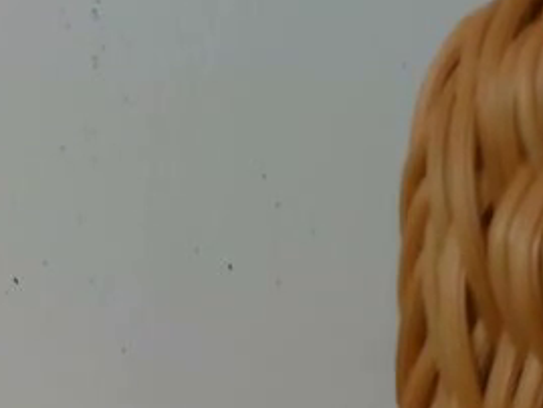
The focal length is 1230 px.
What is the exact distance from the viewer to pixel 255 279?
0.936ft

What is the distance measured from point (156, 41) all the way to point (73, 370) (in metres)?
0.075

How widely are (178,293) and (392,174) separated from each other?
63mm

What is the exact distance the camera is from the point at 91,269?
0.876ft

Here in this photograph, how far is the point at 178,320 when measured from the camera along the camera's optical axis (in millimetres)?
276

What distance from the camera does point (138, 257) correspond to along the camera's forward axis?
0.272m

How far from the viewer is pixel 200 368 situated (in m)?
0.279

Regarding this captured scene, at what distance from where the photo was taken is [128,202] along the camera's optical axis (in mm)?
271

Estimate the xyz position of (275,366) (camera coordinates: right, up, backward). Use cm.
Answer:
(0.1, -3.8, -28.8)

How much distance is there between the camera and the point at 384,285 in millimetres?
302

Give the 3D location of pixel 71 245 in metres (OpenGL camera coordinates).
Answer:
(-0.043, -0.009, -0.265)

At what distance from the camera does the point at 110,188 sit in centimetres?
26.9

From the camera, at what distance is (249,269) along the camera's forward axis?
285mm

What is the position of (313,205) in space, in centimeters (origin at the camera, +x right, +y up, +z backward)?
(1.0, 0.0, -29.3)

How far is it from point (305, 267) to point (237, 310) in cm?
2.0
